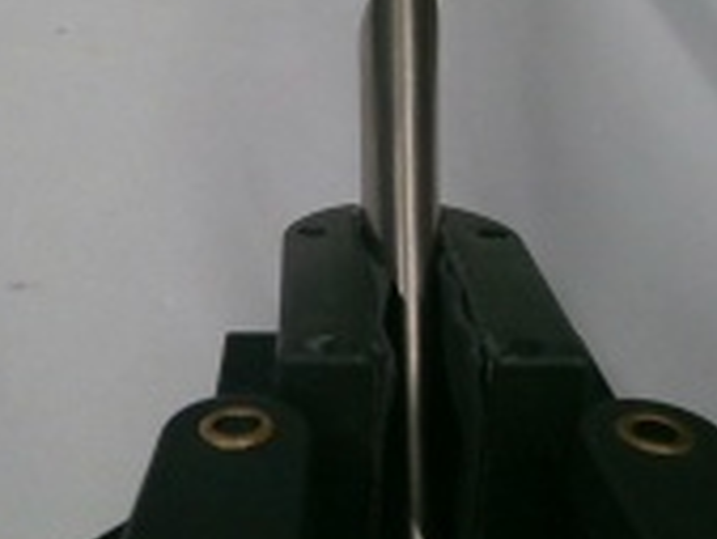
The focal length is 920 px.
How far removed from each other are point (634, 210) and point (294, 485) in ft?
0.346

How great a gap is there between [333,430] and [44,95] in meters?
0.107

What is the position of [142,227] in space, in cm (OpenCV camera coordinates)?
(-3.6, -0.7, 15.0)

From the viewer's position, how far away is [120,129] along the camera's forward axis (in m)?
0.156

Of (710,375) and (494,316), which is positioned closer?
(494,316)

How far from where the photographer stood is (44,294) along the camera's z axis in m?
0.146

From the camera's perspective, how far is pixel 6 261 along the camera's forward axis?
147mm

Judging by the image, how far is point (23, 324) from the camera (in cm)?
14.4

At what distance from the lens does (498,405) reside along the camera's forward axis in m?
0.075

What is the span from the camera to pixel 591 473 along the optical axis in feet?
0.220

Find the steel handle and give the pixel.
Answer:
(405, 129)

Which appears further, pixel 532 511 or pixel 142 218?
pixel 142 218

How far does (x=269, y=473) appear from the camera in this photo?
0.065 meters

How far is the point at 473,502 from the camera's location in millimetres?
78

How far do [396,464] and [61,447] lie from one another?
7.5 centimetres

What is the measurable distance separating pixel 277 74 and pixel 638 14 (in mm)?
66

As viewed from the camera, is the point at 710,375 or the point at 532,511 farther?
the point at 710,375

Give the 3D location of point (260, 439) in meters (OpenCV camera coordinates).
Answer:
(-0.007, 0.013, 0.069)
